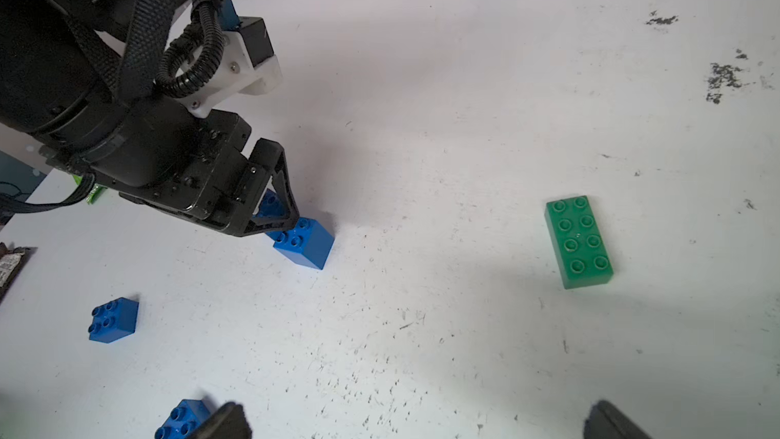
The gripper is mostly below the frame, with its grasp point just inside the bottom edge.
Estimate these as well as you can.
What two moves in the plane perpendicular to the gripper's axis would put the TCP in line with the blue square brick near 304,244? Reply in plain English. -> To line the gripper up with the blue square brick near 304,244 in its own frame, it should move 3.9 in to the left and 2.5 in down.
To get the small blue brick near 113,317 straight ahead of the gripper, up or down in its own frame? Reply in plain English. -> In the gripper's frame, pointing straight at the small blue brick near 113,317 requires the gripper to move down.
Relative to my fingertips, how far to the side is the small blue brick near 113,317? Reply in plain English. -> The arm's lateral step to align the jaws with the small blue brick near 113,317 is 11.8 in to the left.
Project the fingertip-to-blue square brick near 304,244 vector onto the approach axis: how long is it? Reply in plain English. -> Depth-wise, along the approach, the blue square brick near 304,244 lies in front of the fingers by 7.8 in.
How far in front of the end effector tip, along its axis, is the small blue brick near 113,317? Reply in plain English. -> Counting only the direction the gripper points, the small blue brick near 113,317 is ahead of the jaw tips by 7.8 in.
